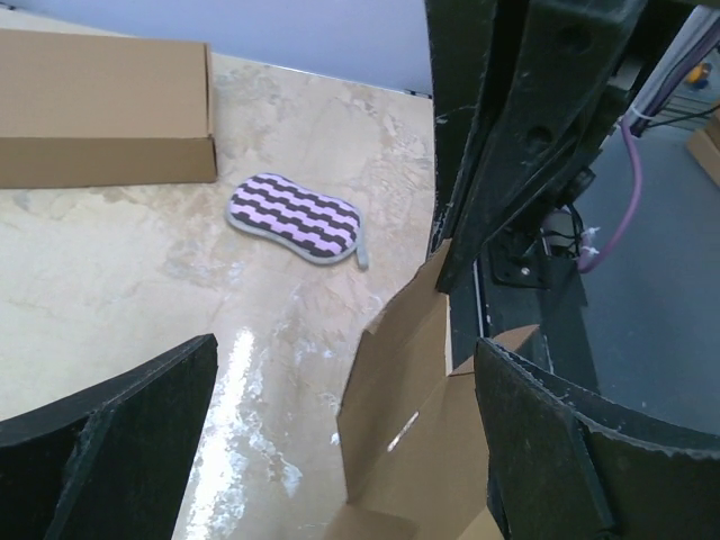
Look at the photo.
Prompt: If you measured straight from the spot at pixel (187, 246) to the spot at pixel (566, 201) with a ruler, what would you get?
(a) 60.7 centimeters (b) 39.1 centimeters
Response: b

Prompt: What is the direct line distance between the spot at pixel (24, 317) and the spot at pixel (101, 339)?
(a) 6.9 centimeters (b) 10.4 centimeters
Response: a

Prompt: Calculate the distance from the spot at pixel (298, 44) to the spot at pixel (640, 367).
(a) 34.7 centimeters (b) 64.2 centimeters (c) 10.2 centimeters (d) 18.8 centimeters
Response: b

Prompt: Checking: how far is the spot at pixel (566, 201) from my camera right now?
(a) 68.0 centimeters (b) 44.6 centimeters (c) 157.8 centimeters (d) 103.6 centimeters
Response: b

